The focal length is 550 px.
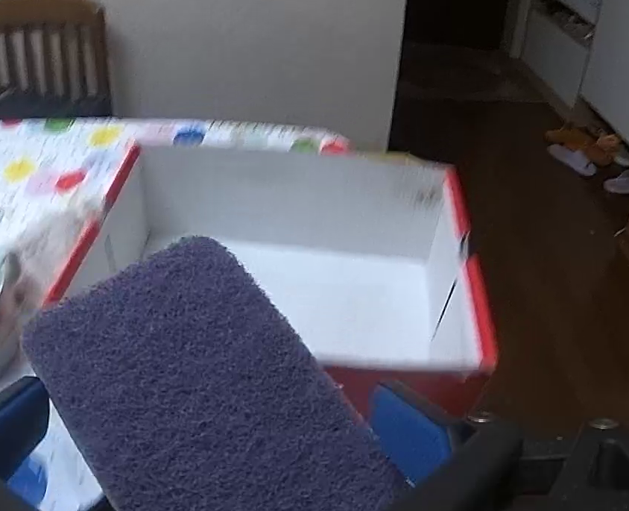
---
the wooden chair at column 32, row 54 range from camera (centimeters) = 121
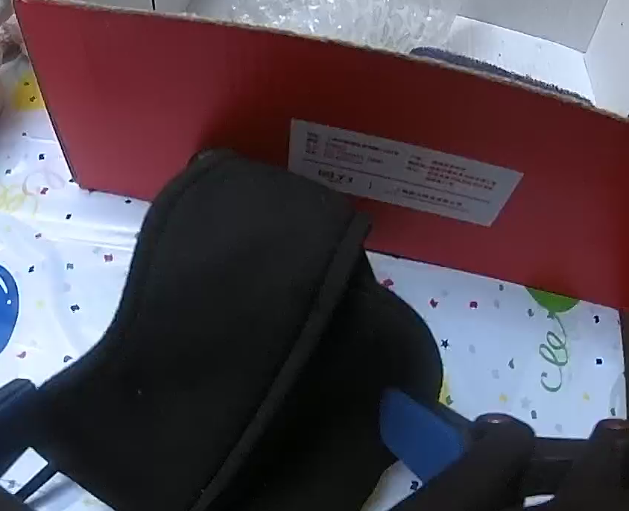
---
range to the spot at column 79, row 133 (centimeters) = 21
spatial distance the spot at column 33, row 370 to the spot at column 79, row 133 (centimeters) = 10
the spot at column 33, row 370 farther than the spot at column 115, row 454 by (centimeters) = 5
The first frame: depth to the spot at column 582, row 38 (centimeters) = 231
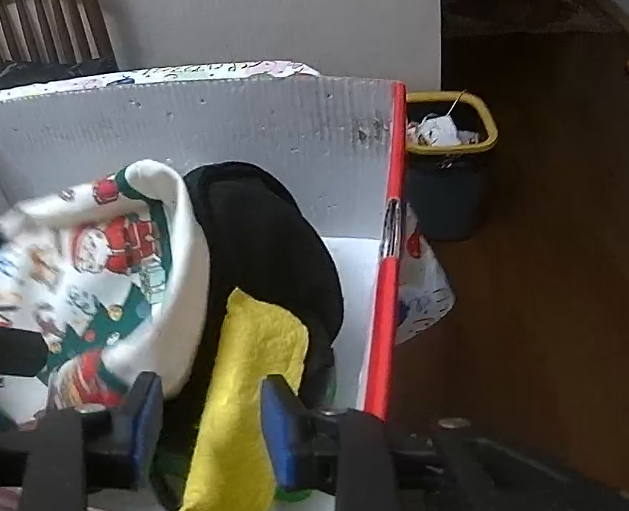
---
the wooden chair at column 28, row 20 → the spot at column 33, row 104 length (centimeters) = 105
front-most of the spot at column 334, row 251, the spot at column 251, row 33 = spot at column 334, row 251
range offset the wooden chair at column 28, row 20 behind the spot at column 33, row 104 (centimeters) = 80
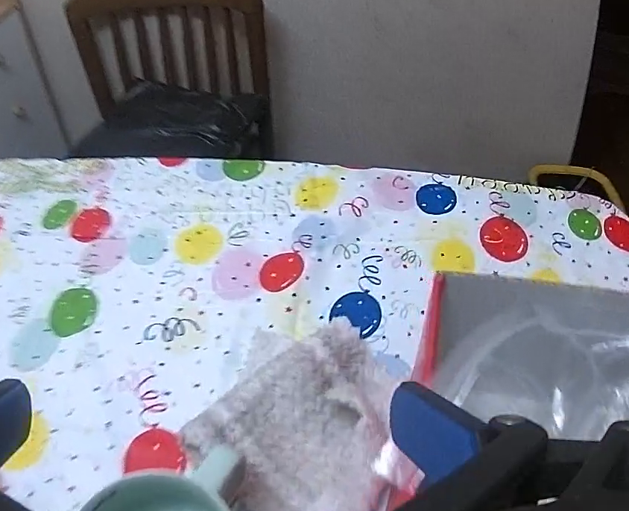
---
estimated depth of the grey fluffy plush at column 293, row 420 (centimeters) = 33
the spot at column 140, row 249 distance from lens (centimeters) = 47
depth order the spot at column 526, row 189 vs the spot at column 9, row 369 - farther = spot at column 526, row 189
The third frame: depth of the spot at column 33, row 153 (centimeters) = 32
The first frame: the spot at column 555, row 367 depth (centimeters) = 141
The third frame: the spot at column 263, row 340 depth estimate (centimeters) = 20
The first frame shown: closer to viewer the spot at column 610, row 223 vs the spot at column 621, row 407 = spot at column 621, row 407
